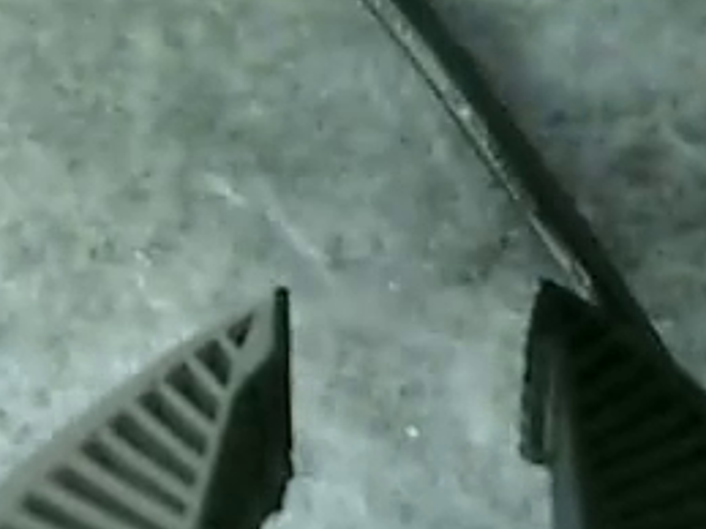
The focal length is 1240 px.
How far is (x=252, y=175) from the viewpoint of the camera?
5.04 inches

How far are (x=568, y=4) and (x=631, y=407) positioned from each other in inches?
1.50

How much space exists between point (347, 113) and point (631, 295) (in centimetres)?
3.4

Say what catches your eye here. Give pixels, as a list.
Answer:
- black cord (391, 25)

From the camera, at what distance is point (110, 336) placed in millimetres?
138

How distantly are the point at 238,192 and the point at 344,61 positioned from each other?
0.018 meters

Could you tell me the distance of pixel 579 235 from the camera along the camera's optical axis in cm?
12.1

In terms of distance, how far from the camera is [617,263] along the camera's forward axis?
0.409 feet

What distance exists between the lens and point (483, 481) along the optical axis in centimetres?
13.5

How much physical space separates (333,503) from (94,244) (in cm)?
3.8

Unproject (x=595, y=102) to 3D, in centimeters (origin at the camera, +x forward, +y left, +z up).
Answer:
(11.9, -2.4, 1.6)

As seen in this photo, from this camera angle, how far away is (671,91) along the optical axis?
117 millimetres

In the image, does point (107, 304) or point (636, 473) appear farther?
point (107, 304)

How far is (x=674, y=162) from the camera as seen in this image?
0.120 metres

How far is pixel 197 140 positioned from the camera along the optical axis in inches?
5.02

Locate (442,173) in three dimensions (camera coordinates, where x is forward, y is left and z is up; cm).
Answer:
(12.5, -0.9, 0.9)
